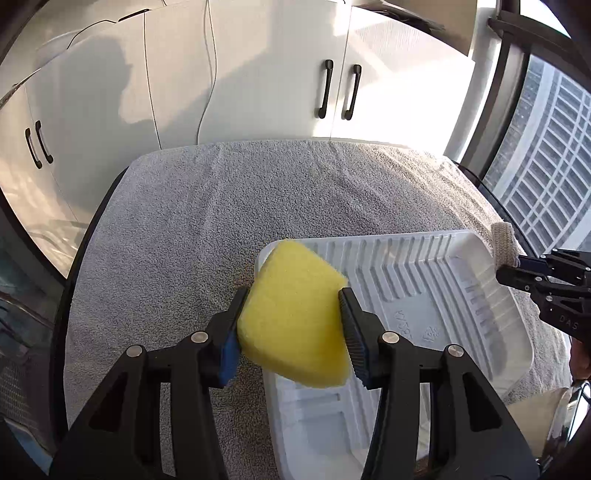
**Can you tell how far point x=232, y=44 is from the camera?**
287 millimetres.

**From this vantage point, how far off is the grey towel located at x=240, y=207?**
258 millimetres.

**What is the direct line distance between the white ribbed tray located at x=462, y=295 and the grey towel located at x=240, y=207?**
275 millimetres.

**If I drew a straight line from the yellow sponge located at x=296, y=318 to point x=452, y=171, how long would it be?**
495 millimetres.

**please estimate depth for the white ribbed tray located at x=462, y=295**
197 millimetres.

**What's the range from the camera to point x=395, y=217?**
271 millimetres.

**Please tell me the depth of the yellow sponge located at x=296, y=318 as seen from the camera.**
91 millimetres.

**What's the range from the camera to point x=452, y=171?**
397 millimetres.

